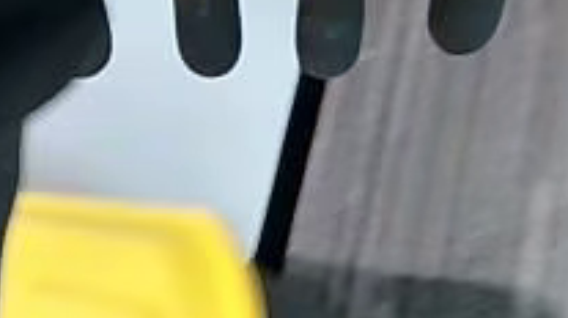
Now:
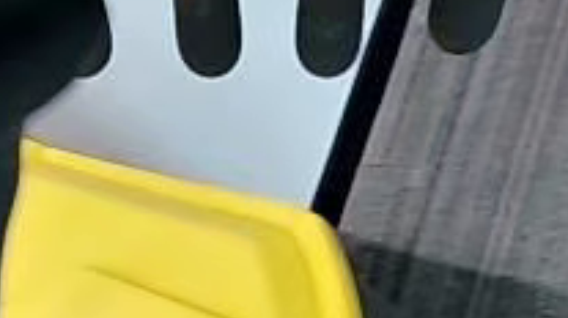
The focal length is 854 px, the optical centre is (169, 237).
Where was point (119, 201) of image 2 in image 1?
[57, 226]
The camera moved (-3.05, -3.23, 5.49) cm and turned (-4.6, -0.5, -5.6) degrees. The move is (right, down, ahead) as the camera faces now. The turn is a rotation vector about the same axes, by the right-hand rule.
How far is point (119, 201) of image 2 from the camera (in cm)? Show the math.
Same point in image 1: (57, 226)
Lens distortion: small
With the camera's turn undone = (57, 226) rotated by (4.6, 0.5, 5.6) degrees = (69, 147)
Parallax in y = 147 - 201 = -54 px
Pixels from centre = 147 - 237 = -90 px
Depth = (focal length * move down - pixels from centre * move ahead) / parallax = (854 * (-3.23) - (-90) * 5.49) / (-54) = (-2758.42 - (-494.1)) / (-54) = -2264.32 / (-54) = 41.9 cm
